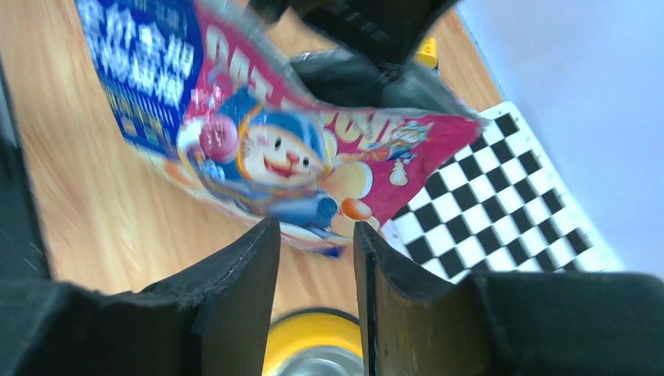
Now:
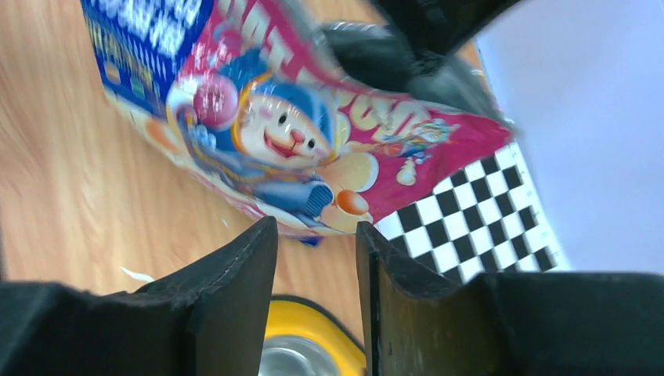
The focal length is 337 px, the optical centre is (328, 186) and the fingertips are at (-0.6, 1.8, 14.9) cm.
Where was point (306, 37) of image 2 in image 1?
[279, 72]
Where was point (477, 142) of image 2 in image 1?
[452, 136]
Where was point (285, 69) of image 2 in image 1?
[270, 100]
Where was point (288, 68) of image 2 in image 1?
[272, 99]
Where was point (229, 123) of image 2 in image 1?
[232, 154]
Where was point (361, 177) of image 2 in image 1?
[358, 184]
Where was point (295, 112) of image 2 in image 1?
[287, 136]
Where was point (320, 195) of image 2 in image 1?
[326, 206]
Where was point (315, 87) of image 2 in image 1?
[298, 111]
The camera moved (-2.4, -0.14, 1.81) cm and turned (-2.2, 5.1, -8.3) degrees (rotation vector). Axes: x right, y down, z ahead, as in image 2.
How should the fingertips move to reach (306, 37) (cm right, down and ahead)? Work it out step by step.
Same point in image 1: (279, 72)
Lens distortion: small
Corrected for the turn = (279, 72) rotated by (2.2, -5.1, 8.3) degrees = (266, 47)
Parallax in x = 266 - 306 = -40 px
Pixels from centre = 266 - 328 = -62 px
Depth = (focal length × move right - pixels from centre × move ahead) / parallax = (337 × (-2.4) - (-62) × 1.81) / (-40) = (-808.8 - (-112.22)) / (-40) = -696.58 / (-40) = 17.4 cm
Right of the camera = (x - centre x) × depth / focal length = (306 - 328) × 17.4 / 337 = -1.1 cm
Down from the camera = (y - centre y) × depth / focal length = (37 - 186) × 17.4 / 337 = -7.7 cm
Offset = (right, down, depth) - fingertips = (-1.1, -7.7, 17.4) - (-0.6, 1.8, 14.9) = (-0.5, -9.5, 2.5) cm
Would closing now pinch that exact spot? no
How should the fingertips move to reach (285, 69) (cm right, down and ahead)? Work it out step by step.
Same point in image 1: (270, 100)
Lens distortion: small
Corrected for the turn = (270, 100) rotated by (2.2, -5.1, 8.3) degrees = (252, 74)
Parallax in x = 252 - 285 = -33 px
Pixels from centre = 252 - 328 = -76 px
Depth = (focal length × move right - pixels from centre × move ahead) / parallax = (337 × (-2.4) - (-76) × 1.81) / (-33) = (-808.8 - (-137.56)) / (-33) = -671.24 / (-33) = 20.3 cm
Right of the camera = (x - centre x) × depth / focal length = (285 - 328) × 20.3 / 337 = -2.6 cm
Down from the camera = (y - centre y) × depth / focal length = (69 - 186) × 20.3 / 337 = -7.0 cm
Offset = (right, down, depth) - fingertips = (-2.6, -7.0, 20.3) - (-0.6, 1.8, 14.9) = (-2.0, -8.8, 5.4) cm
Would closing now pinch that exact spot? no
